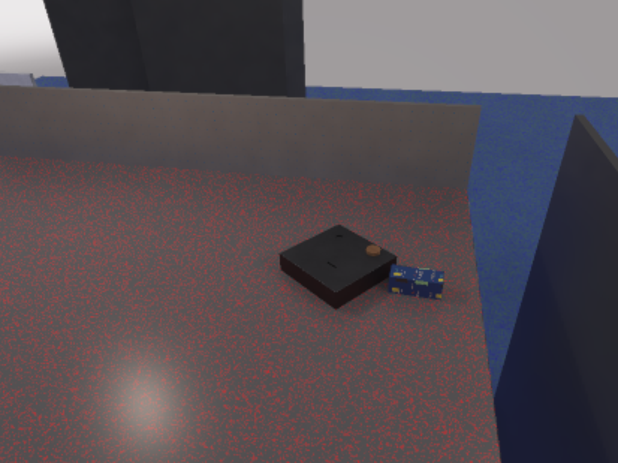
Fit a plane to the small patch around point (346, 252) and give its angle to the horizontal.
about 0°

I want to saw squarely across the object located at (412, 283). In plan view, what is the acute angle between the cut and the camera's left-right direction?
about 73°

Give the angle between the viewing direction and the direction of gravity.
about 58°

